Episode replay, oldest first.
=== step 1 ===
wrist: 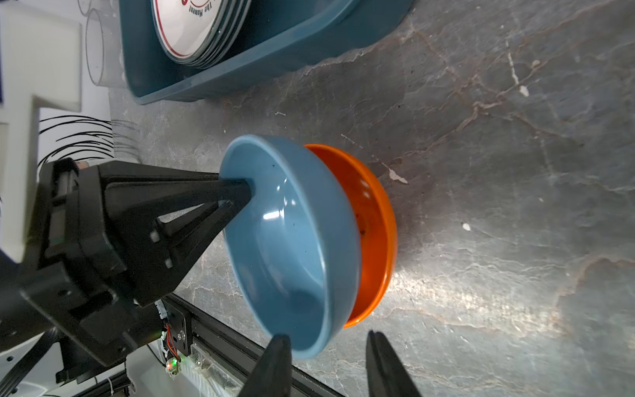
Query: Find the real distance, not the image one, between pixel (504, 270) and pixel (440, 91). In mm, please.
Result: 110 mm
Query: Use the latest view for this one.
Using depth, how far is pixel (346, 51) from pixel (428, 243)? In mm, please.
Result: 148 mm
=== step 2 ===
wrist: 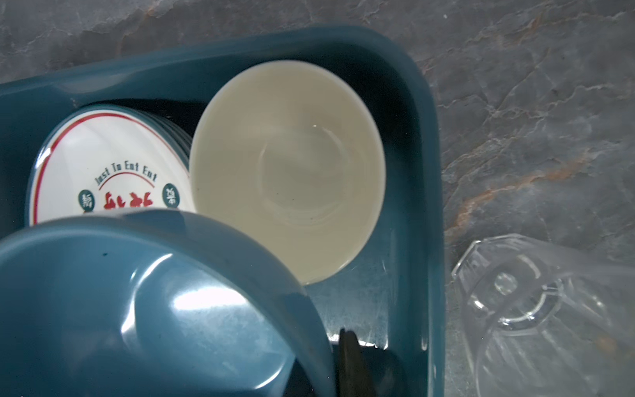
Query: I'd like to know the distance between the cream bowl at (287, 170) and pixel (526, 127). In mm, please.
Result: 160 mm
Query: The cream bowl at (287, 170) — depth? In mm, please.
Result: 186 mm
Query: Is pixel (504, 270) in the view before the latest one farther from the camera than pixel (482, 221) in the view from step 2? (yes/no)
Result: No
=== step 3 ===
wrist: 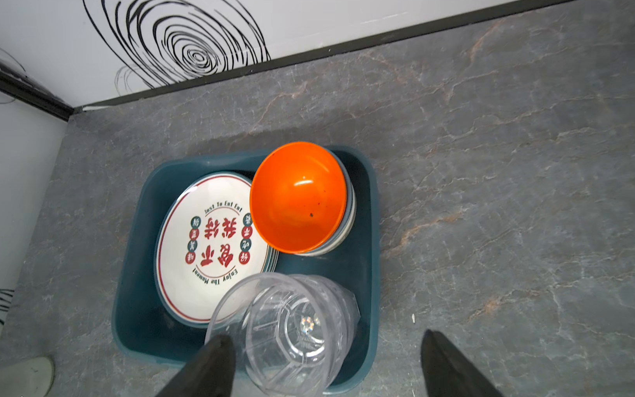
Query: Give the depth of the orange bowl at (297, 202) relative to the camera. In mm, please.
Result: 317 mm
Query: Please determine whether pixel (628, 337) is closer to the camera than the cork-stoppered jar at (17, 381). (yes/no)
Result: Yes
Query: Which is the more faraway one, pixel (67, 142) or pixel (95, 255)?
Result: Pixel (67, 142)
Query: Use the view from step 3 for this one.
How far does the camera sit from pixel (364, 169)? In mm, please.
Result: 305 mm
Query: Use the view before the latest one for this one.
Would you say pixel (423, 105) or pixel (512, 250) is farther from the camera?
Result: Pixel (512, 250)
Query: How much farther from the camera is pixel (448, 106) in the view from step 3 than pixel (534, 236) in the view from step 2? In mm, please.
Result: 192 mm
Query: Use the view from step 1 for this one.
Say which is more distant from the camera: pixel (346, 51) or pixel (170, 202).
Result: Pixel (346, 51)
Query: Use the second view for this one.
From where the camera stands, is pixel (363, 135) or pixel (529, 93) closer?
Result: Pixel (363, 135)
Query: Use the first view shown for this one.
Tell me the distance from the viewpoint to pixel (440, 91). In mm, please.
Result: 165 mm
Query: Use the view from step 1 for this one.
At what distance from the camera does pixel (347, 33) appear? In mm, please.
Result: 154 mm
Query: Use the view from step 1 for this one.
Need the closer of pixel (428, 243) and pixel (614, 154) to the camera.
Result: Pixel (614, 154)
